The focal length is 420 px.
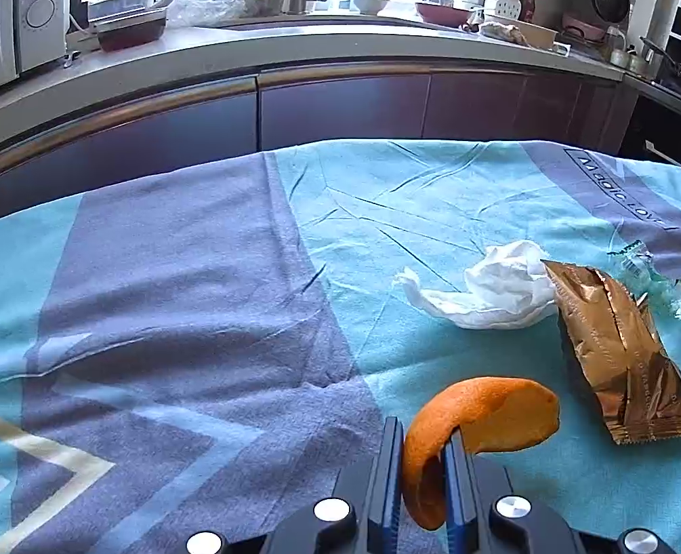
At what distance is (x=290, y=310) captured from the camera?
211mm

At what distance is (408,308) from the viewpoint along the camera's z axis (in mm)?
217

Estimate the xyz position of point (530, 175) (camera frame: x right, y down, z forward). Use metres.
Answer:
(0.180, -0.103, 0.372)

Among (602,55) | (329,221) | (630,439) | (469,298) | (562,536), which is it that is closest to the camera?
(562,536)

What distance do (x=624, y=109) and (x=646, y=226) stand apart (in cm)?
133.0

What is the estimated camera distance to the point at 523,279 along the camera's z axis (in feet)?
0.618

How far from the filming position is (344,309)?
0.706 ft

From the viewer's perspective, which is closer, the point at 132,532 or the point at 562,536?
the point at 562,536

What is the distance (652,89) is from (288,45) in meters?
1.370

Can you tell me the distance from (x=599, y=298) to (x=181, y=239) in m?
0.245

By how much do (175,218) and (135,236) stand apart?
0.032 m

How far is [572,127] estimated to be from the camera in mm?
1159

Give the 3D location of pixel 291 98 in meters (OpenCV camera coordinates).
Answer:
(-0.079, -0.260, 0.573)

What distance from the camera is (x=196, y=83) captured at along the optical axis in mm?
485

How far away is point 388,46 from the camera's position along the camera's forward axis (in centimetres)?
61.4

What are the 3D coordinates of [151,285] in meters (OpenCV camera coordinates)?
(-0.108, 0.002, 0.221)

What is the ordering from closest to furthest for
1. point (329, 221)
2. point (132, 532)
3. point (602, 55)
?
point (132, 532)
point (329, 221)
point (602, 55)

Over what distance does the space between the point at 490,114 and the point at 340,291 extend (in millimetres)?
815

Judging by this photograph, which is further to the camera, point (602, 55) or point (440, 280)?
point (602, 55)

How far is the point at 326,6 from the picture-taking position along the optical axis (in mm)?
1010

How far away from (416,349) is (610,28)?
2.062 m

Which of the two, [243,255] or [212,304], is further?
[243,255]

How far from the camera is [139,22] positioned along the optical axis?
0.557 metres
